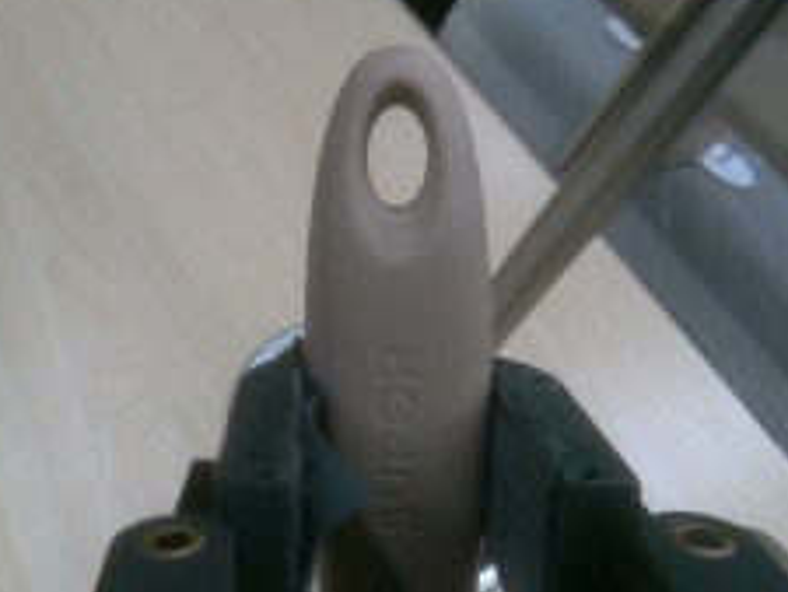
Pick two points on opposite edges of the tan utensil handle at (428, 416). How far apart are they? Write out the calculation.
Actual size: about 2.0 cm
Edges: (327, 416), (485, 416)
Size in pixels = 485 - 327 = 158 px
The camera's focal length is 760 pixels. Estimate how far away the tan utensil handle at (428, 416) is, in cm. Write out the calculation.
Distance = focal length * actual size / size in pixels = 760 * 2.0 / 158 = 9.6 cm
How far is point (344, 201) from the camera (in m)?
0.09
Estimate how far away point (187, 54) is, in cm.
46.6
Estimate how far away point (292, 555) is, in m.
0.07
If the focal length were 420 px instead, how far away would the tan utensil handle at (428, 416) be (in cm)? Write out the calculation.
Distance = focal length * actual size / size in pixels = 420 * 2.0 / 158 = 5.3 cm
